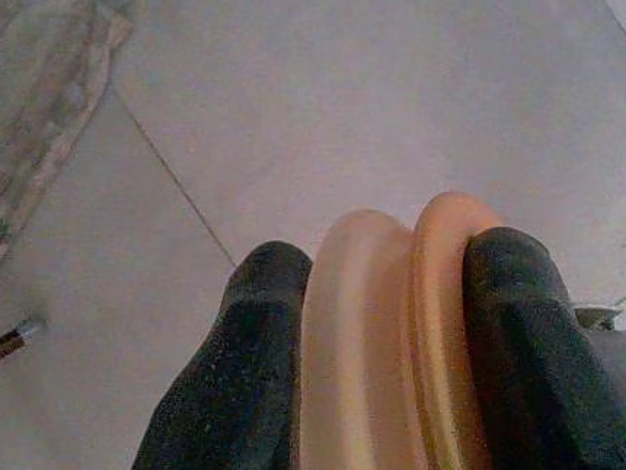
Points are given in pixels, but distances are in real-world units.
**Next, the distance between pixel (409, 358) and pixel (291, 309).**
17 mm

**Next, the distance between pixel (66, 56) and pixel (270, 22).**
247 mm

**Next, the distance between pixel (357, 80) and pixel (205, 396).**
634 mm

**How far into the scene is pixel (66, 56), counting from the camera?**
717 mm

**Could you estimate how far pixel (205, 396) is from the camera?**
63 mm

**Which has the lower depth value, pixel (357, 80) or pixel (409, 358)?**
pixel (409, 358)

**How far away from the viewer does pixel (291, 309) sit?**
82 mm

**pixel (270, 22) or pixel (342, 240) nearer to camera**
pixel (342, 240)

